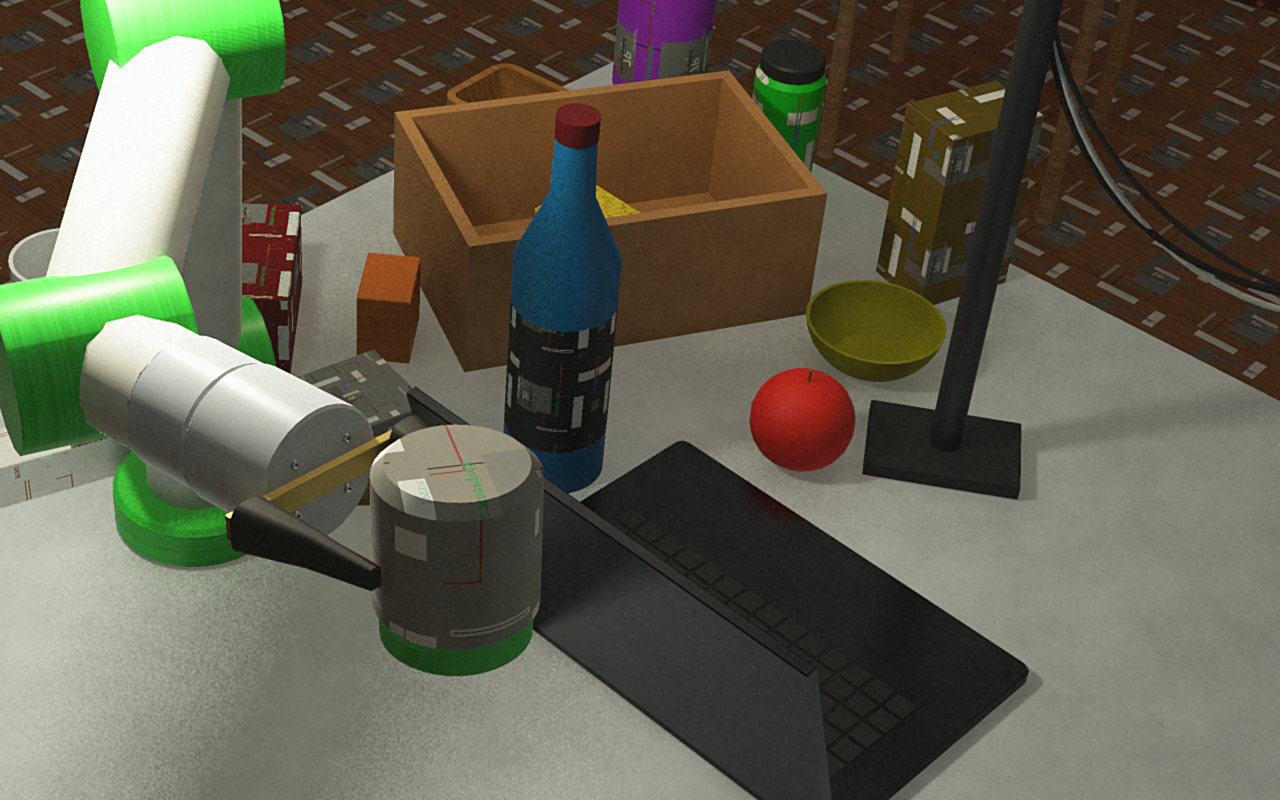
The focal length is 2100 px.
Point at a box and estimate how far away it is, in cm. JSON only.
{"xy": [944, 190], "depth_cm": 169.5}
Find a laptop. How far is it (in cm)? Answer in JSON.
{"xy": [731, 669], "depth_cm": 121.6}
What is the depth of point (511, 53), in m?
3.694
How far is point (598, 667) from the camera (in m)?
1.388
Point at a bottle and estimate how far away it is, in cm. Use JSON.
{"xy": [564, 314], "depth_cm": 144.4}
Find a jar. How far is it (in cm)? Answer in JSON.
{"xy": [456, 548], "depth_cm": 92.4}
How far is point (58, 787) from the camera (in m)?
1.294
